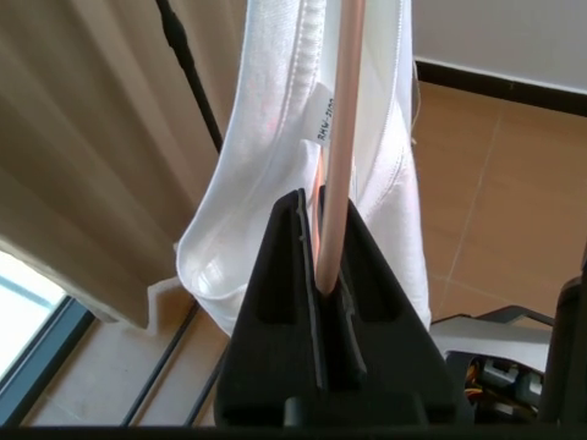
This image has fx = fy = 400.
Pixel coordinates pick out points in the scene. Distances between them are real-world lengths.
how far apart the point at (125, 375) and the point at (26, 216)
0.64 meters
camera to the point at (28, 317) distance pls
1.25 meters
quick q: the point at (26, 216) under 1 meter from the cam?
yep
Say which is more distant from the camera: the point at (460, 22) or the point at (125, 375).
the point at (460, 22)
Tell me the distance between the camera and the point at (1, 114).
0.66 meters
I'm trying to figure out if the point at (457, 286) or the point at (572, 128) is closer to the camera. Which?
the point at (457, 286)
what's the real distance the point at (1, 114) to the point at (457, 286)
1.23 meters
